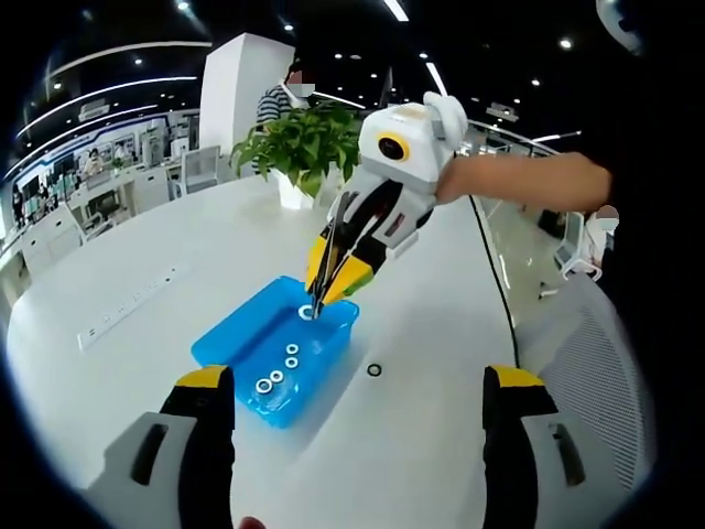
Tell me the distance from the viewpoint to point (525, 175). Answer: approximately 207 mm
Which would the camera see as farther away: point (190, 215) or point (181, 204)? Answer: point (181, 204)
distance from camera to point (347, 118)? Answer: approximately 567 mm
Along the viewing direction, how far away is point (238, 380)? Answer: approximately 212 mm
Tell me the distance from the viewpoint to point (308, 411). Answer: approximately 201 mm
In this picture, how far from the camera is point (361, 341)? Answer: approximately 293 mm
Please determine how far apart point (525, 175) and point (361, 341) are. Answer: approximately 296 mm
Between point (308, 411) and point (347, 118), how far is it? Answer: approximately 675 mm
